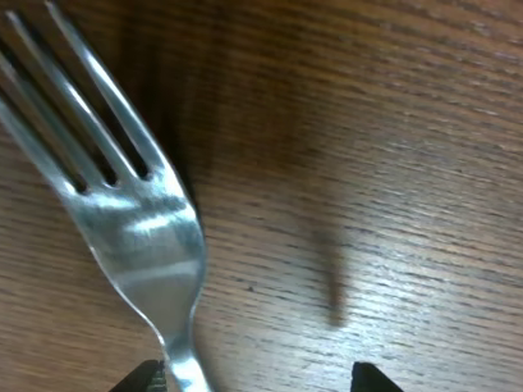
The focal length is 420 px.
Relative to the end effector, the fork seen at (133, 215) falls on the left.
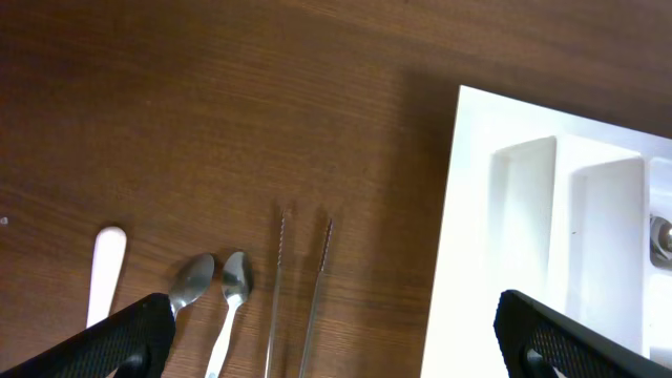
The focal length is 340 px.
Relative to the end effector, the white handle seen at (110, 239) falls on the left.
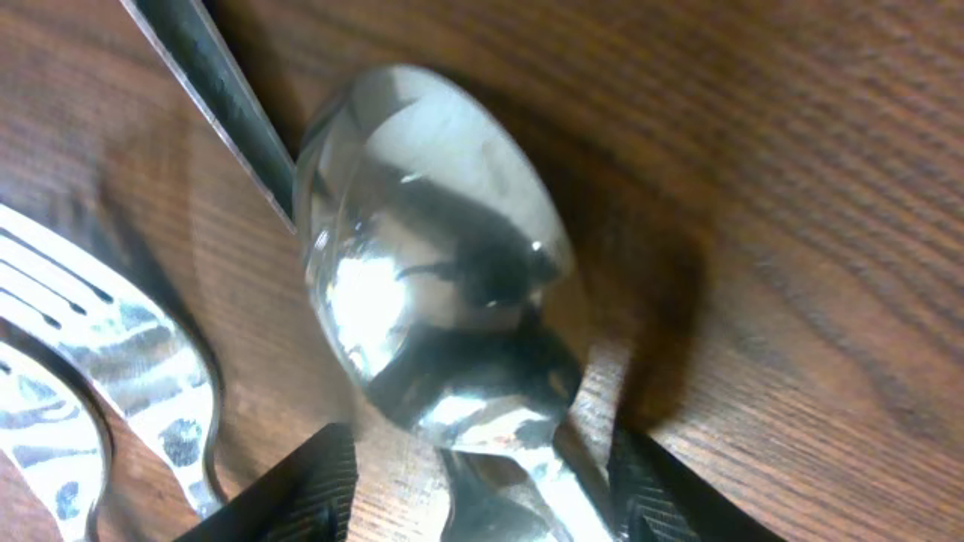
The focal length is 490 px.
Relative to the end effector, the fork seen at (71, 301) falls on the left.
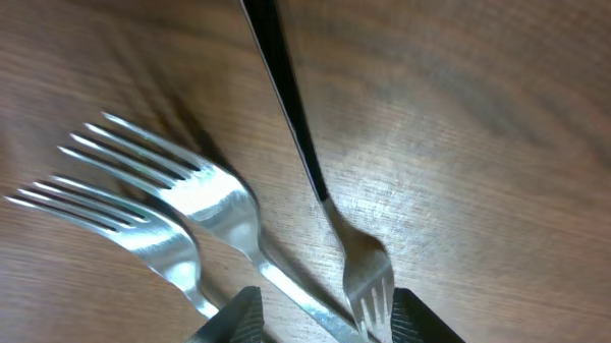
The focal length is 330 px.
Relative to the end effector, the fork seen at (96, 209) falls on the left.
